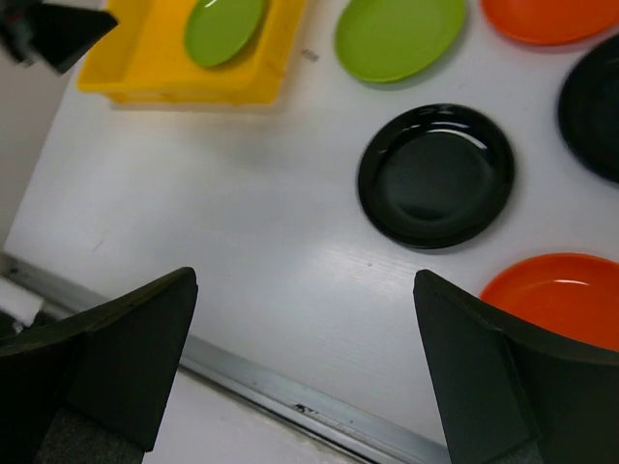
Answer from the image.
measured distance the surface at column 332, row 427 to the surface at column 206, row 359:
170 mm
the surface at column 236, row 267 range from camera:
459 mm
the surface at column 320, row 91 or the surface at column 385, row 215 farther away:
The surface at column 320, row 91
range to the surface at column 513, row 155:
353 mm
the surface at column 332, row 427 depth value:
366 mm
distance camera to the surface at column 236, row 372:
425 mm
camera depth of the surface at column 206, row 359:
446 mm
